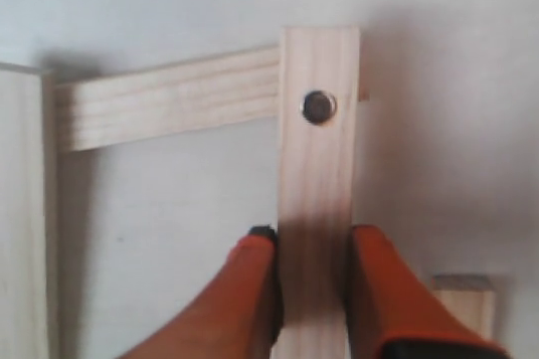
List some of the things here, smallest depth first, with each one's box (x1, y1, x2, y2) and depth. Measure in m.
1. wooden board: [56, 46, 280, 152]; 0.131 m
2. wooden block: [432, 275, 496, 340]; 0.143 m

